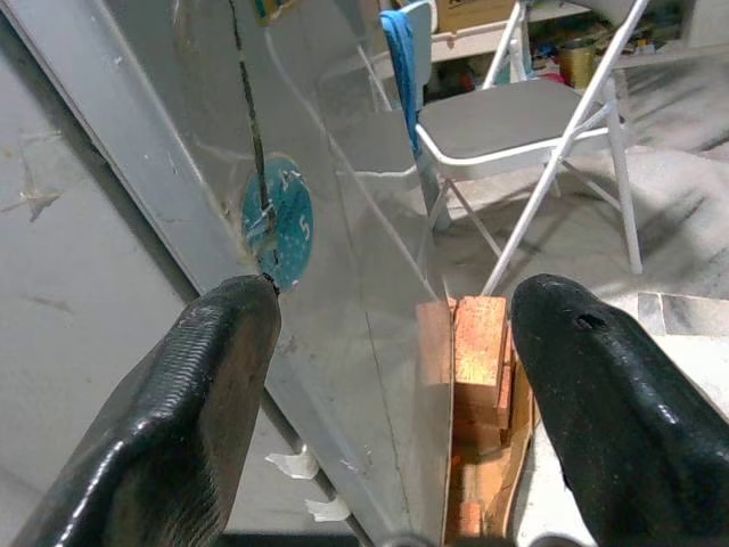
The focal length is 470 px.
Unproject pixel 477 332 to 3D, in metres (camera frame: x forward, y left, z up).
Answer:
(0.817, -0.195, -0.101)

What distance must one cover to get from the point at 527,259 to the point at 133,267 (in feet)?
3.53

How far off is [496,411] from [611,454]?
2.531ft

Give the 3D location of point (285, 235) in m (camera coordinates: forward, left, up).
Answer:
(0.248, 0.044, 0.021)

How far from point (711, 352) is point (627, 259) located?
290 mm

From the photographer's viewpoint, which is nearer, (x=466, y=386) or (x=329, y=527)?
(x=329, y=527)

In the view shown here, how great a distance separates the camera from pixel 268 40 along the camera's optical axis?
0.817ft

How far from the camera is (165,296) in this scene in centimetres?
24.1

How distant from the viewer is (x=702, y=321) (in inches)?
36.61

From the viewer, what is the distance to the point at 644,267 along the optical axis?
1066 millimetres

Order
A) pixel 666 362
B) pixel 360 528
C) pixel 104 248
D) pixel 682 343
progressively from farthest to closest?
pixel 682 343
pixel 360 528
pixel 104 248
pixel 666 362

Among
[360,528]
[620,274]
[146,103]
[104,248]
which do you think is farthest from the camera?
[620,274]

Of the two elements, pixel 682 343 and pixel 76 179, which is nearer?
pixel 76 179

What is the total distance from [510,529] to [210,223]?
74.0 cm

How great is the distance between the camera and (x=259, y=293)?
9.2cm

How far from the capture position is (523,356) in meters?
0.10

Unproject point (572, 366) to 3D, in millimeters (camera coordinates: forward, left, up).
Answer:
(76, -34, -15)

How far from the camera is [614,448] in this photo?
65 mm

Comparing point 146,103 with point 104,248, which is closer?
point 146,103

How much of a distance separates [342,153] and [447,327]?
1.584 feet

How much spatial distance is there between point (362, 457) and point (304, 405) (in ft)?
0.27

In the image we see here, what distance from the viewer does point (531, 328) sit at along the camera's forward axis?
0.09 m

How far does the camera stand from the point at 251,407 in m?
0.09
